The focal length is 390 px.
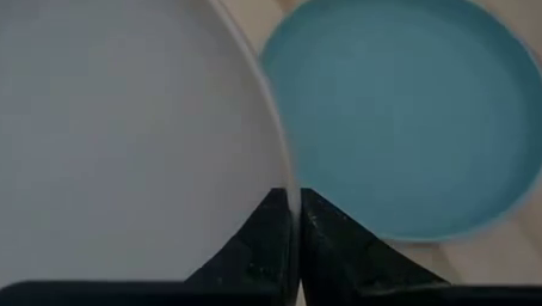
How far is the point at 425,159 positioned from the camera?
0.251 m

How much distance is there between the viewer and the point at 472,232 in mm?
220

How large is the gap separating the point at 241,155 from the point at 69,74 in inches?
2.83

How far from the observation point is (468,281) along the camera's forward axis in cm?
22.4

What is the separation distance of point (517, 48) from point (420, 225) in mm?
140

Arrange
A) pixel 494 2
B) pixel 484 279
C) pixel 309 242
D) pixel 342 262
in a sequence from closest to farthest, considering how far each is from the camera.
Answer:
pixel 342 262, pixel 309 242, pixel 484 279, pixel 494 2

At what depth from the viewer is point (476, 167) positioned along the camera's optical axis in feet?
0.812

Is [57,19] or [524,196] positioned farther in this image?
[524,196]

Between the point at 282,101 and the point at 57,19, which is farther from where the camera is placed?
the point at 282,101

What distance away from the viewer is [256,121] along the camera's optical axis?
122mm

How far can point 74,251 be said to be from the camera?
14.6 cm

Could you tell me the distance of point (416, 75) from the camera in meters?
0.273

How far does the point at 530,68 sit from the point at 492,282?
14.1 centimetres

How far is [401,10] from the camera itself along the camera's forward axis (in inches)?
11.31

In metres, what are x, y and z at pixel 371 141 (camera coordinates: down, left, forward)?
(-0.008, -0.066, 0.256)

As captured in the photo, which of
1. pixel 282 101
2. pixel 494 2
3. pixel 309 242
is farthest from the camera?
pixel 494 2

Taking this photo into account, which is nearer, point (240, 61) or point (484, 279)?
point (240, 61)

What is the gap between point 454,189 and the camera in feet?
0.797

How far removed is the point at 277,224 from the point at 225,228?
0.051 meters

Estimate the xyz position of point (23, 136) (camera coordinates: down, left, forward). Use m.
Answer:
(-0.006, 0.096, 0.147)

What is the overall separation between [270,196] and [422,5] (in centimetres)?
24.6

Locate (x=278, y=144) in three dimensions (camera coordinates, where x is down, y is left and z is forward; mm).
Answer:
(-3, -2, 117)

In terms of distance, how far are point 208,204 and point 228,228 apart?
0.011m
